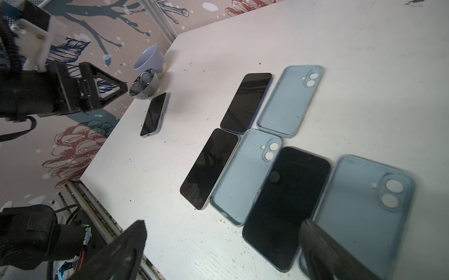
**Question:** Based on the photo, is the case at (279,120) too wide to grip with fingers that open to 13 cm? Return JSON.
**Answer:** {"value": false}

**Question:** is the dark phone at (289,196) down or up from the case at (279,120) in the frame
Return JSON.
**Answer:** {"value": "down"}

